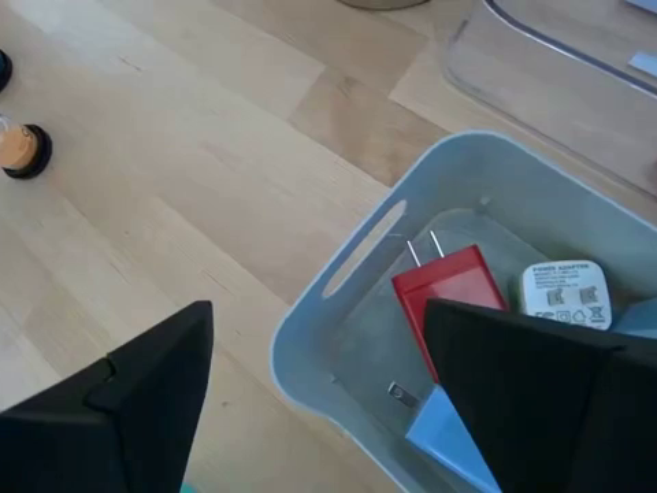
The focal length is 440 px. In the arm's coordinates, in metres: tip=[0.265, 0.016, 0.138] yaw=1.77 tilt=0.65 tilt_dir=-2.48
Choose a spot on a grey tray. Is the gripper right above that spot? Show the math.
Grey tray: at (325, 308)
Spot straight below the gripper: (388, 334)
Gap right in the image ≈ -0.024 m
Gap up in the image ≈ 0.011 m
Image right, in the arm's axes = (cos(yaw), sin(yaw)) = (cos(1.77), sin(1.77)) = (-0.198, 0.980)
Image up, in the arm's axes = (-sin(yaw), cos(yaw)) = (-0.980, -0.198)
Move = gap right × image right + gap up × image up = -0.024 × (-0.198, 0.980) + 0.011 × (-0.980, -0.198) = (-0.006, -0.026) m
Goal = tip + move = (0.265, 0.016) + (-0.006, -0.026) = (0.259, -0.010) m
Distance to move = √((-0.006)² + (-0.026)²) = 0.027 m
Lined up (within 0.02 m)? 0.027 ≥ 0.02, so no
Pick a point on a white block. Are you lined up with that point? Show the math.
White block: at (560, 291)
Spot straight below the gripper: (388, 334)
Gap right in the image ≈ 0.079 m
Gap up in the image ≈ 0.017 m
Image right, in the arm's axes = (cos(yaw), sin(yaw)) = (cos(1.77), sin(1.77)) = (-0.198, 0.980)
Image up, in the arm's axes = (-sin(yaw), cos(yaw)) = (-0.980, -0.198)
Move = gap right × image right + gap up × image up = 0.079 × (-0.198, 0.980) + 0.017 × (-0.980, -0.198) = (-0.032, 0.074) m
Goal = tip + move = (0.265, 0.016) + (-0.032, 0.074) = (0.233, 0.090) m
Distance to move = √((-0.032)² + 0.074²) = 0.081 m
Lined up (within 0.02 m)? 0.081 ≥ 0.02, so no
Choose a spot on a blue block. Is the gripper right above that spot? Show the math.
Blue block: at (448, 425)
Spot straight below the gripper: (388, 334)
Gap right in the image ≈ 0.029 m
Gap up in the image ≈ -0.039 m
Image right, in the arm's axes = (cos(yaw), sin(yaw)) = (cos(1.77), sin(1.77)) = (-0.198, 0.980)
Image up, in the arm's axes = (-sin(yaw), cos(yaw)) = (-0.980, -0.198)
Move = gap right × image right + gap up × image up = 0.029 × (-0.198, 0.980) + (-0.039) × (-0.980, -0.198) = (0.032, 0.036) m
Goal = tip + move = (0.265, 0.016) + (0.032, 0.036) = (0.297, 0.052) m
Distance to move = √(0.032² + 0.036²) = 0.048 m
Lined up (within 0.02 m)? 0.048 ≥ 0.02, so no
